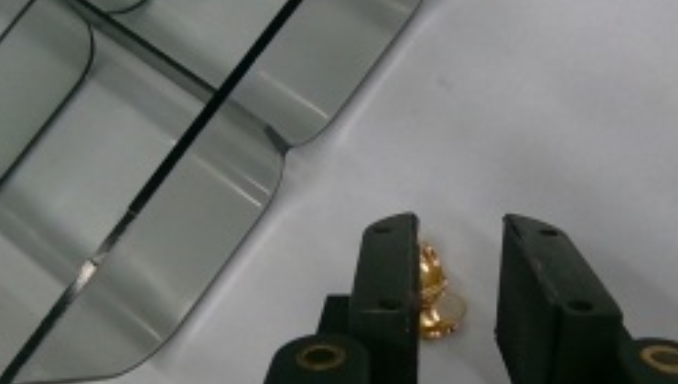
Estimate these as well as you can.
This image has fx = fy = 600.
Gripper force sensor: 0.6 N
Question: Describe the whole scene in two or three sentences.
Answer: Two dark gripper fingers reach in from the bottom of the view, with a small, shiny gold object between them on a pale surface. Clear containers with rounded corners fill the upper left, and a thin dark strip runs diagonally across them.

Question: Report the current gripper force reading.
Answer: 0.6 N

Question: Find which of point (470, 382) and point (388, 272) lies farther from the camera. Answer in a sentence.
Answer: Seen from the camera, of point (470, 382) and point (388, 272) the further one is point (470, 382).

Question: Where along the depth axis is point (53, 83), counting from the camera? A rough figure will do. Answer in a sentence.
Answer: The photo places point (53, 83) at a depth of 16 cm.

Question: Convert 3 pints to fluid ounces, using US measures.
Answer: 48 fluid ounces

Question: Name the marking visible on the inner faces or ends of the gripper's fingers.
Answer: Small dark holes

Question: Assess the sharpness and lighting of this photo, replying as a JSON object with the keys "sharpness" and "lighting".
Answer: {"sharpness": "slightly soft", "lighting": "dim and fairly even"}

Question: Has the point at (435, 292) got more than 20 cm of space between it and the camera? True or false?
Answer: False.

